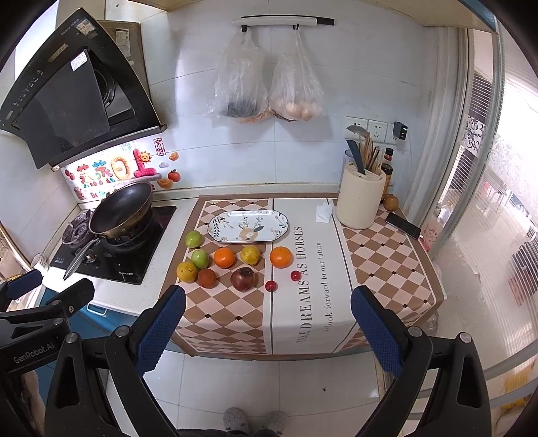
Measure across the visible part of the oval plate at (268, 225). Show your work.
True size ≈ 28.1 cm
Edge pixels: (208, 227), (288, 226)
Size in the image = √((288 - 208)² + (227 - 226)²) = 80 px
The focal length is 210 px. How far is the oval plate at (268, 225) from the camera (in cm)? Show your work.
Depth = focal length × true size / size in the image = 210 × 28.1 / 80 = 73.8 cm
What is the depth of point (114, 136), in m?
0.582
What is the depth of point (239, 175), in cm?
83.8
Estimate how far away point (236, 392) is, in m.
0.899
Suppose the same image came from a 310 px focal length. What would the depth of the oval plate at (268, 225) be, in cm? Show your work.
Depth = focal length × true size / size in the image = 310 × 28.1 / 80 = 108.9 cm
